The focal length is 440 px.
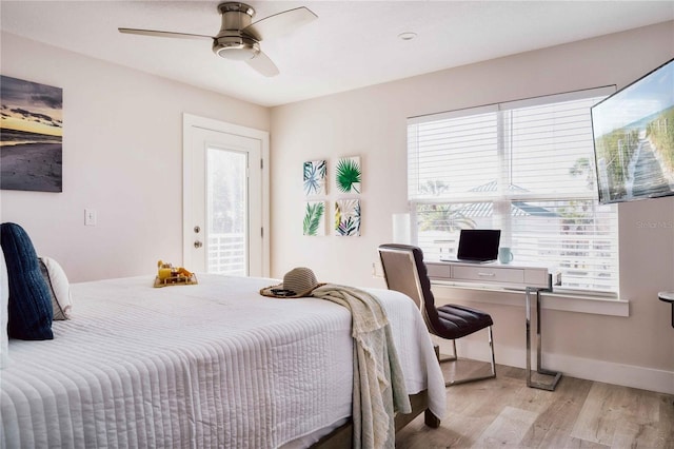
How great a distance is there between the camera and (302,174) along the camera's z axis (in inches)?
182

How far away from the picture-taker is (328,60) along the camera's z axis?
11.4ft

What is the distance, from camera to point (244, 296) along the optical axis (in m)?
2.14

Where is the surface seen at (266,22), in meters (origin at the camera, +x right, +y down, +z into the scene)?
(-0.36, -1.04, 2.27)

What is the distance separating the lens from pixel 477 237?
3385mm

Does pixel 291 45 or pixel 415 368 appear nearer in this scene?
pixel 415 368

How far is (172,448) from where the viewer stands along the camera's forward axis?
3.82ft

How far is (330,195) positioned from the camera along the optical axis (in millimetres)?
4418

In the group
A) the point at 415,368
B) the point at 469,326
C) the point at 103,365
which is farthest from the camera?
the point at 469,326

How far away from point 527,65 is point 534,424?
2505 millimetres

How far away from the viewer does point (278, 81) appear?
398 cm

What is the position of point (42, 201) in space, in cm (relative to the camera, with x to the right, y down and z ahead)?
(-206, -16, 308)

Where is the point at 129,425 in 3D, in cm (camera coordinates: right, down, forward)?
(-51, 50, 108)

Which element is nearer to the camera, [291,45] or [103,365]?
[103,365]

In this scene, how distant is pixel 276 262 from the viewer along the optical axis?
4.84 metres

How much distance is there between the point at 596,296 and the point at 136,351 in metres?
3.02

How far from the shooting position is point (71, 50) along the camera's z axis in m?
3.22

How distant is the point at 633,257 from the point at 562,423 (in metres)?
1.26

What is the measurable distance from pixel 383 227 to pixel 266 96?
179 cm

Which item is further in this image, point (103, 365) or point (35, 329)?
point (35, 329)

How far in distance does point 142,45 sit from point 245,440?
9.48 ft

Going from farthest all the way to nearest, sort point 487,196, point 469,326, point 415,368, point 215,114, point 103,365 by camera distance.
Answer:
point 215,114
point 487,196
point 469,326
point 415,368
point 103,365

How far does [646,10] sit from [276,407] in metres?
3.07
